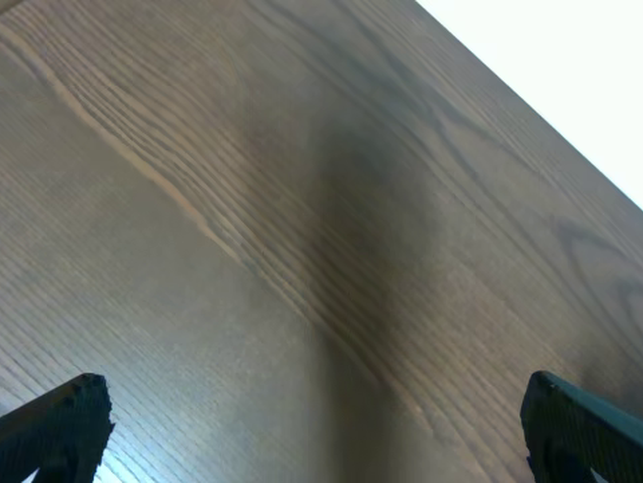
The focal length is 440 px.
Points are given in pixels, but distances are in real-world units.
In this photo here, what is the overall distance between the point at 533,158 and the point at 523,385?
237 mm

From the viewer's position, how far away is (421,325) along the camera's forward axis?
0.393 metres

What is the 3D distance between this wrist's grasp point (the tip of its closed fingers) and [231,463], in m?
0.272

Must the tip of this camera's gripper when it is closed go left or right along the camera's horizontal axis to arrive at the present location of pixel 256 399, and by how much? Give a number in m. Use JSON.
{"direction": "left", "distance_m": 0.047}

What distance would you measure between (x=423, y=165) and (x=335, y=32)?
165mm

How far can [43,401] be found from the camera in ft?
0.247

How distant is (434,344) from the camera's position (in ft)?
1.287

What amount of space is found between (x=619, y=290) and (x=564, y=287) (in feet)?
0.229

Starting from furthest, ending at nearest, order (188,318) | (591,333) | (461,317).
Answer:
(591,333) > (461,317) > (188,318)

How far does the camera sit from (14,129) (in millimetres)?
340

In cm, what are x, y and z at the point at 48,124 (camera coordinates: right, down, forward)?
(-22.5, -9.7, 34.9)

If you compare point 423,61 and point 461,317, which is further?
point 423,61

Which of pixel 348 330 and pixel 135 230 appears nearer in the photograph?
pixel 135 230

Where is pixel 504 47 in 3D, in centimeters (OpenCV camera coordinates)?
(19.5, -20.6, 46.8)

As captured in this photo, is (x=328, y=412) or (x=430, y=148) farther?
(x=430, y=148)

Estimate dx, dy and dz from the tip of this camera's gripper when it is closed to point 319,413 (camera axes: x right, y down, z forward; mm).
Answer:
(2, 105, 255)

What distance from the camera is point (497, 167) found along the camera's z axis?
46.0 cm

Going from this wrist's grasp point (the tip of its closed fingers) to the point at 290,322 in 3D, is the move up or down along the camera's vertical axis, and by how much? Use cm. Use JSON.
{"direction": "down", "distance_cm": 3.4}

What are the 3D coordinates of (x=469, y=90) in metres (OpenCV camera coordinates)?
(0.160, -0.163, 0.476)

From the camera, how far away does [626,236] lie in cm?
48.4

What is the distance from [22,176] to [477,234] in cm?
40.5

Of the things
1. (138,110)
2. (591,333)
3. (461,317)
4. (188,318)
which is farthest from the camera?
(591,333)

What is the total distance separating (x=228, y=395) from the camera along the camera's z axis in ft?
1.100

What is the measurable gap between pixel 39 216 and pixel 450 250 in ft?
1.169

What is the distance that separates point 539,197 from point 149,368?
412 mm

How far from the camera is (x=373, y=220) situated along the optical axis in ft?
1.332

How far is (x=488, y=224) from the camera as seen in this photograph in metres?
0.440
